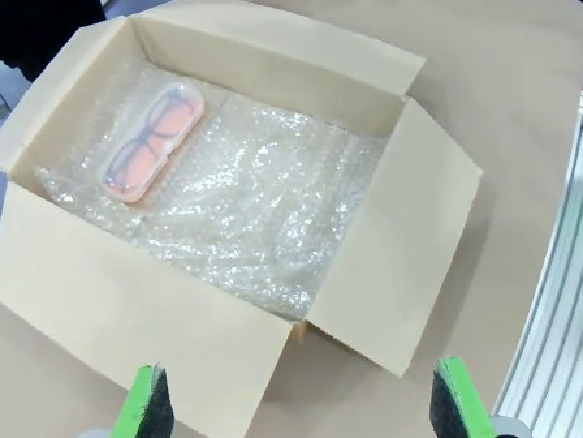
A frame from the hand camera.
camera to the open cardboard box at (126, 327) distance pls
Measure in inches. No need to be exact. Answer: Roughly 16 inches
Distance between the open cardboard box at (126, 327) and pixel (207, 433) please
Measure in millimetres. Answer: Roughly 121 millimetres
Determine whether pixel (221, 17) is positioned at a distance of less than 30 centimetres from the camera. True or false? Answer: False
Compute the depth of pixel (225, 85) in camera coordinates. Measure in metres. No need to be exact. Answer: Roughly 0.58 metres
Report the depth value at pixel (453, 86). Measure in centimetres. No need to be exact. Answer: Roughly 59 centimetres
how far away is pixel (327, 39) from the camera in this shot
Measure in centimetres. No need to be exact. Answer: Roughly 54 centimetres
